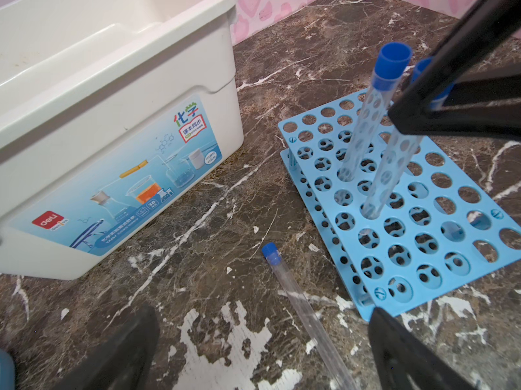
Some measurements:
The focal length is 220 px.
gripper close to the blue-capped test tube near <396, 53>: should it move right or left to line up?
right
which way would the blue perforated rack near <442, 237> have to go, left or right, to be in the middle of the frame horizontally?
left
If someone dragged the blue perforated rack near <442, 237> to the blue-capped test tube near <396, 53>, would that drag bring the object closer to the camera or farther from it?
closer
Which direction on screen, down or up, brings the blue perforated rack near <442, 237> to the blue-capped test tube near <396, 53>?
up
